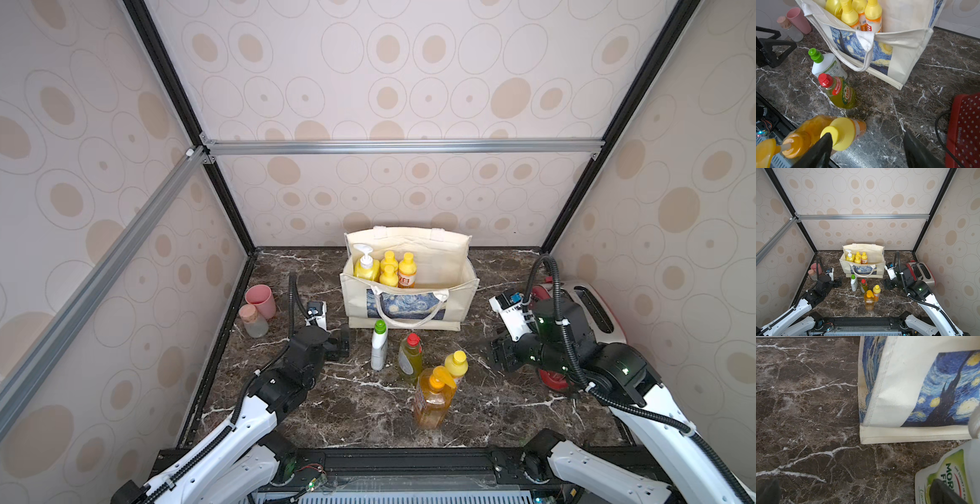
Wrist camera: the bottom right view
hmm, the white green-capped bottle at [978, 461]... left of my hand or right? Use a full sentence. Relative to the gripper, the white green-capped bottle at [978, 461] is on the right.
